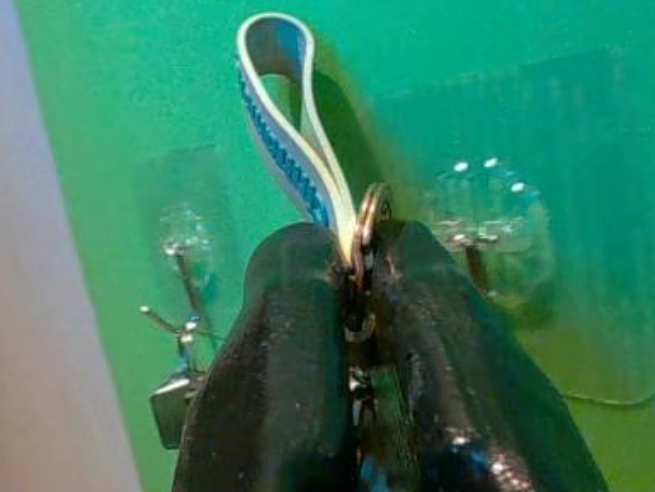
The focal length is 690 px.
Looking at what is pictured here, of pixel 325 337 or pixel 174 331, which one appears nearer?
pixel 325 337

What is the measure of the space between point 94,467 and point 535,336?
29.9cm

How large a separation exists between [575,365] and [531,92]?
0.042 metres

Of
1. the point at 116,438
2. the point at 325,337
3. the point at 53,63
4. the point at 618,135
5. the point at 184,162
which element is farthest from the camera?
the point at 116,438

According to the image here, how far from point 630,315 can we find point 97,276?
214 mm

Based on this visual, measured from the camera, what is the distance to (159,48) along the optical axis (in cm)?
17.4

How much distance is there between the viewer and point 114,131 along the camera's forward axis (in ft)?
0.692

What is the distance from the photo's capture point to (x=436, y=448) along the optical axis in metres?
0.064

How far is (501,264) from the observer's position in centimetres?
11.1

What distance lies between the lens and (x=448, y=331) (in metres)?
0.075

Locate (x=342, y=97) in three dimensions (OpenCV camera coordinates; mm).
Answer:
(3, -27, 126)

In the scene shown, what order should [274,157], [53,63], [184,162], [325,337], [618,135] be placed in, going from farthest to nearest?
1. [53,63]
2. [184,162]
3. [274,157]
4. [618,135]
5. [325,337]

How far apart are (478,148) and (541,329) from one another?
0.030 m

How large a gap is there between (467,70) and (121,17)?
0.386 ft

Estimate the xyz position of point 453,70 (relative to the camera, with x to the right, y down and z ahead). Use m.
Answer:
(0.020, -0.028, 0.108)

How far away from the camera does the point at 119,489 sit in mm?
322

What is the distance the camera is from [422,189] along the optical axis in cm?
11.7

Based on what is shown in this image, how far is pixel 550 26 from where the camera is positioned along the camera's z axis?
0.094 m

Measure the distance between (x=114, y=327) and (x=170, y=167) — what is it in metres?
0.104

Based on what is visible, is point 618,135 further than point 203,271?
No

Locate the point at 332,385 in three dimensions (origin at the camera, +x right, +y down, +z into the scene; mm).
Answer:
(0, 13, 67)

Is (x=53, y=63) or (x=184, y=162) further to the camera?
(x=53, y=63)

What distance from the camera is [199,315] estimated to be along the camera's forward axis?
197mm
